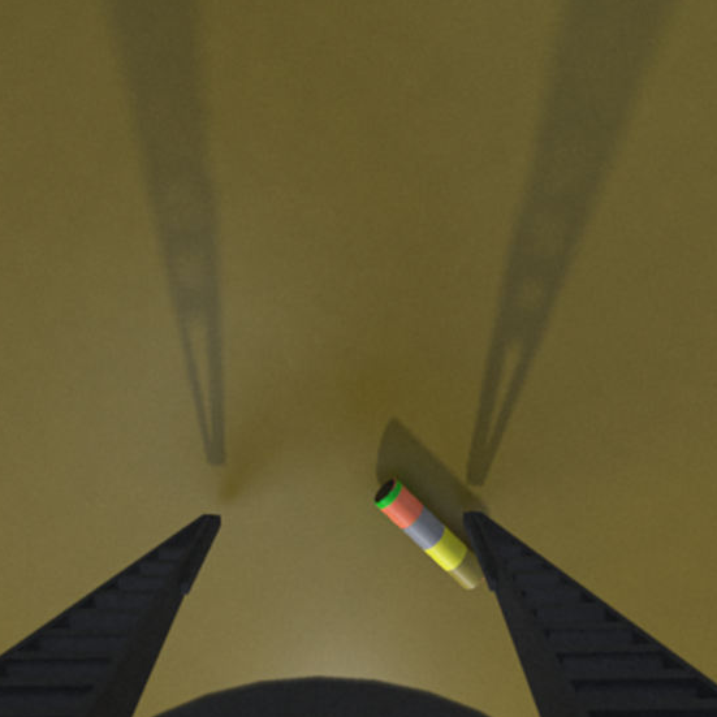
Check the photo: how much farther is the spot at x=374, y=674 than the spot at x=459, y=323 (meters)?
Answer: 0.028 meters
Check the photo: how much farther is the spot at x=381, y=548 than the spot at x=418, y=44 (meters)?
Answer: 0.033 meters
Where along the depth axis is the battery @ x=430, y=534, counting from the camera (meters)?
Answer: 0.167 meters
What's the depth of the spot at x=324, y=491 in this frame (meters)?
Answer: 0.176 meters
